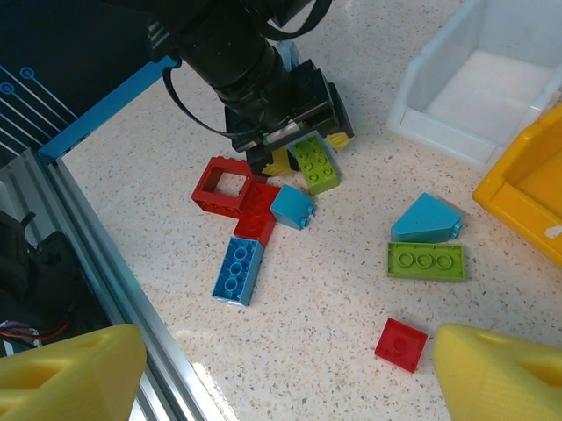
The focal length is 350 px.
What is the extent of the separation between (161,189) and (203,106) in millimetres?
142

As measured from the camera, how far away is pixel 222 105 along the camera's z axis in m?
0.488

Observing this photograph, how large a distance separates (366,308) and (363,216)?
93mm

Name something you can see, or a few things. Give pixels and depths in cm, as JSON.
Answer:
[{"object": "small red lego", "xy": [402, 345], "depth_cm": 26.7}, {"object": "red frame brick", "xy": [224, 184], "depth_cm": 41.8}, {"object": "light blue brick", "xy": [292, 206], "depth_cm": 34.8}, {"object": "lime plate", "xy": [426, 261], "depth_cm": 30.6}, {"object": "teal sloped brick", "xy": [426, 219], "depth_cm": 30.0}]

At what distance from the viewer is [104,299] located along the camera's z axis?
38.9 centimetres

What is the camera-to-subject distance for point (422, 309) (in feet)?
0.970

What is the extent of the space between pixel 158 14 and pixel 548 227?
30.9cm

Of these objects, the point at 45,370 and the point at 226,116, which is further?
the point at 226,116

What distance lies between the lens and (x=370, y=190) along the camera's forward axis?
0.362m

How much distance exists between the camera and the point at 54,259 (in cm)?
42.5

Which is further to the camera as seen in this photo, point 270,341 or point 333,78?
point 333,78

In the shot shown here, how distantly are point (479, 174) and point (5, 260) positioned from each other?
443mm

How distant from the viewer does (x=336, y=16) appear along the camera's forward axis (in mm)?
514

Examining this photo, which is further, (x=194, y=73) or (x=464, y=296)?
(x=194, y=73)

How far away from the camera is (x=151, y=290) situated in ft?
1.237

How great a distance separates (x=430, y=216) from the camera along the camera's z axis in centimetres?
30.0

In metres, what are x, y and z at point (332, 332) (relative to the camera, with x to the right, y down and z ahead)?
(0.045, 0.106, 0.306)

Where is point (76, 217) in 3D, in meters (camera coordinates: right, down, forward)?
(-0.279, 0.005, 0.464)
